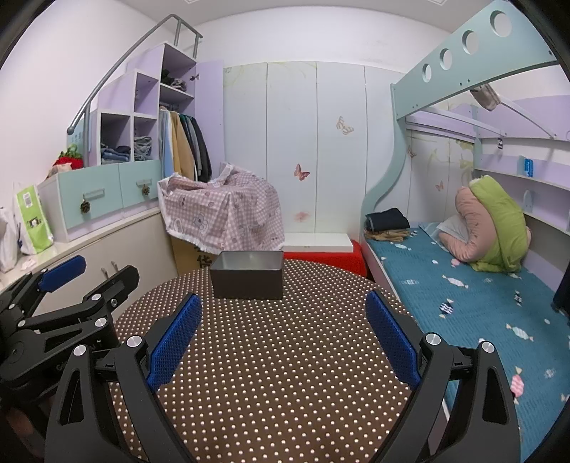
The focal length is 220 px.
**Report the point-to-point distance between the surface at (x=175, y=84) and the surface at (x=457, y=240).**
2.36 m.

**How far away does the surface at (x=211, y=126) sit from the point where this was shot?**
1.59 m.

**For this image, determine the depth of the surface at (x=190, y=142).**
1.41 m.

**Not the pixel distance, the real one: how far is the surface at (x=133, y=327) from the surface at (x=407, y=246)?**
1.57 m.

**Where along the depth axis is the surface at (x=175, y=84), counting from the camera?**
1.26 m.

**Where along the depth axis is the surface at (x=182, y=121), counting from the camera?**
1.32 m.

**From where this photo was taken, how far away is the surface at (x=457, y=240)?**
1.15 m.

